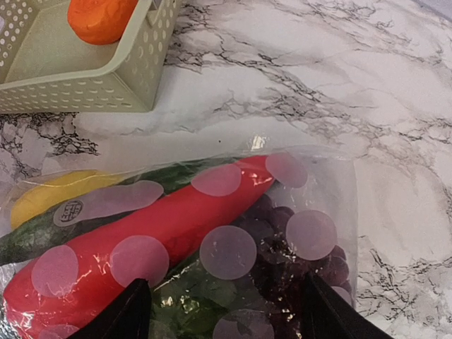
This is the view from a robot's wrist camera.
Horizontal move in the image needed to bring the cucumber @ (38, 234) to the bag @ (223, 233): right.
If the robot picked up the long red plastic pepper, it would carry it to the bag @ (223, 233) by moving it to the right in the frame.
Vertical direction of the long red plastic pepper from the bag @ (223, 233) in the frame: down
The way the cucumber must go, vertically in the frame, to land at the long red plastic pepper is down.
